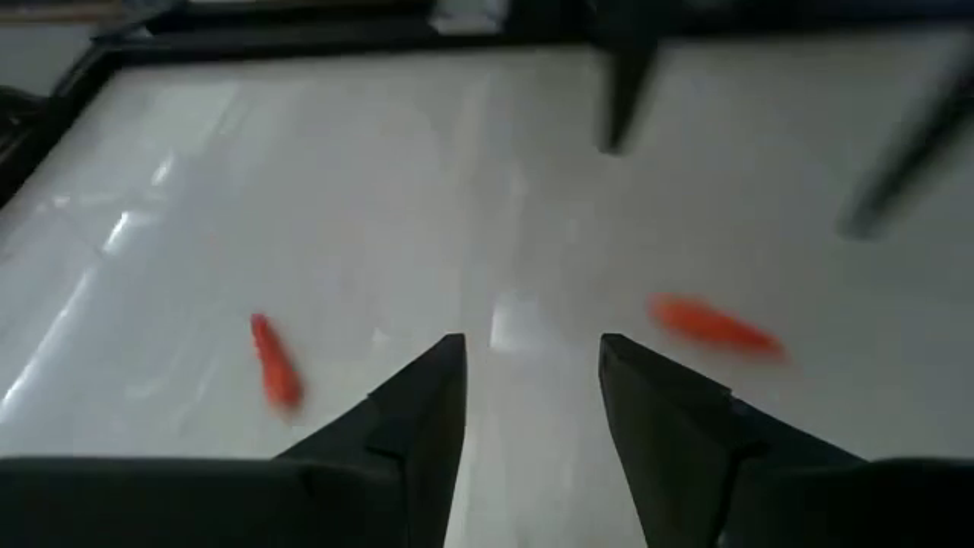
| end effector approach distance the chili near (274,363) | 10.9 cm |
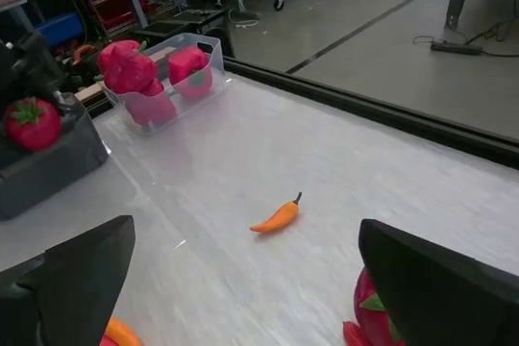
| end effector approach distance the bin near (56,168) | 30.9 cm |
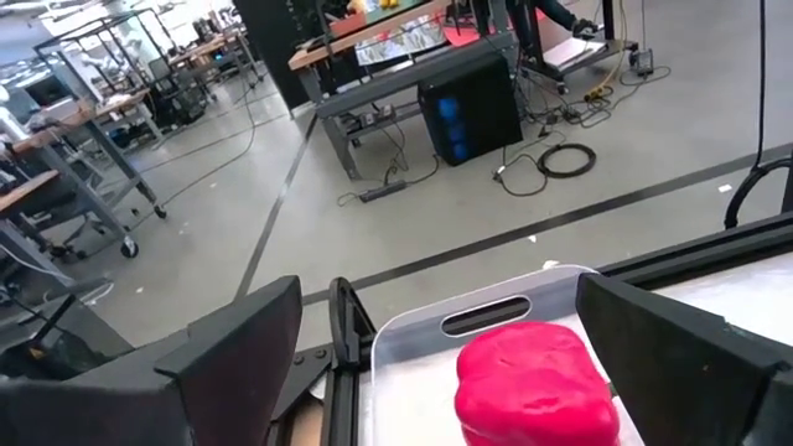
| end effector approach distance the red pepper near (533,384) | 5.8 cm |
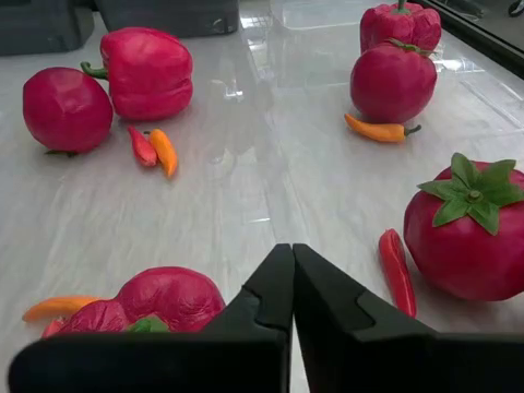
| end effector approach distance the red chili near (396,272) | 7.0 cm |
